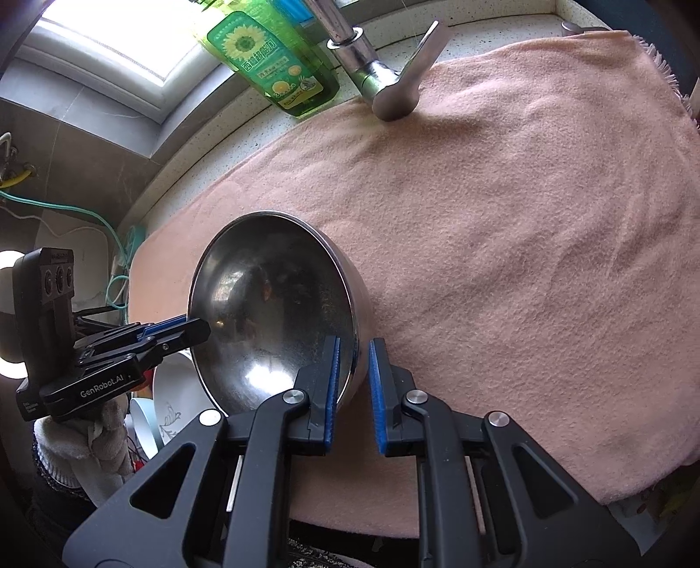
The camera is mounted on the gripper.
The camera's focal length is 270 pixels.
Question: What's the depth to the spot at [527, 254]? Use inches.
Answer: 5.9 in from the camera.

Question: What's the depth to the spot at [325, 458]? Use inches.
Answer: Depth: 7.5 in.

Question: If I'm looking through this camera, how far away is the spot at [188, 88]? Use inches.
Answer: Roughly 14.4 in.

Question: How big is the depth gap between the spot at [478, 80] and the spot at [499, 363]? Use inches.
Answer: Depth difference is 1.0 in.

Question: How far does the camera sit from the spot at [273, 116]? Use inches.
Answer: The depth is 13.7 in.

